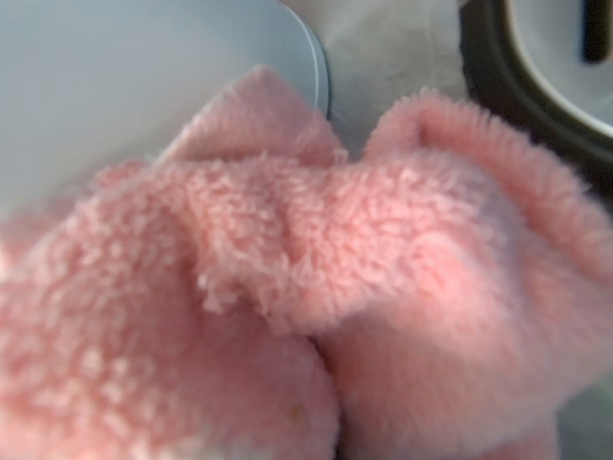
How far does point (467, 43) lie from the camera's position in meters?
0.071

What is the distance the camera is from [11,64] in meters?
0.042

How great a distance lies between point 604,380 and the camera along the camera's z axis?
77mm

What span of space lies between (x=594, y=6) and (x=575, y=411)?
79 mm

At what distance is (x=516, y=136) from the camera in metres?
0.063

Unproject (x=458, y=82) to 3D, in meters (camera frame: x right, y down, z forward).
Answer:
(0.042, -0.039, 0.090)

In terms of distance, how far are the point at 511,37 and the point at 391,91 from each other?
3.9 cm

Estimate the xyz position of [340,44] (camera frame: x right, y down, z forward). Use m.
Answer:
(0.011, -0.062, 0.110)

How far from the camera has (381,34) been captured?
4.01 inches

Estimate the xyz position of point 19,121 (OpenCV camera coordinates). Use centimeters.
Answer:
(-4.6, -1.6, 4.5)

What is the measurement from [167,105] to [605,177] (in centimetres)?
8.2

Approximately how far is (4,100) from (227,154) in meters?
0.035

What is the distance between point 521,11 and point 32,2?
0.086 metres

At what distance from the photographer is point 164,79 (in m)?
0.057

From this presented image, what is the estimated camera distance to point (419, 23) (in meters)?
0.096

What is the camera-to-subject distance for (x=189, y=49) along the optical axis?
6.0cm

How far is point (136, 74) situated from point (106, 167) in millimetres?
17

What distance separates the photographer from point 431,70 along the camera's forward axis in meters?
0.094
